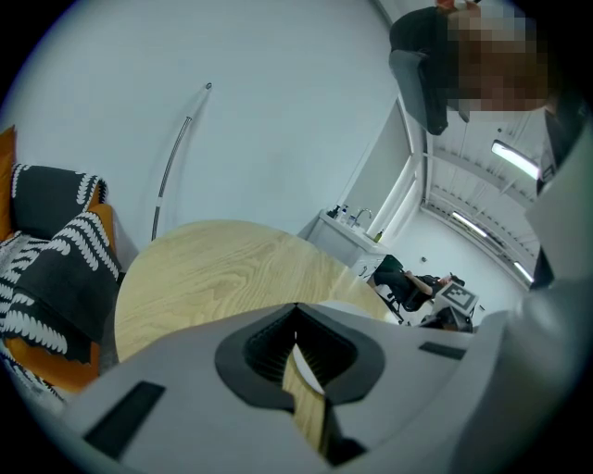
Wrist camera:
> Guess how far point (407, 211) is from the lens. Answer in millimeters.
3396 millimeters
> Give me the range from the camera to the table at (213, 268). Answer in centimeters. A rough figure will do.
22 centimeters
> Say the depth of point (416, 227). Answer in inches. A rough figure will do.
165 inches
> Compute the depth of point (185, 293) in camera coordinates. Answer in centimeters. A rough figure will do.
15 centimeters
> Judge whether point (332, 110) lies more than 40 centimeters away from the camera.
yes
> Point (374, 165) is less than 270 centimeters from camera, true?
yes
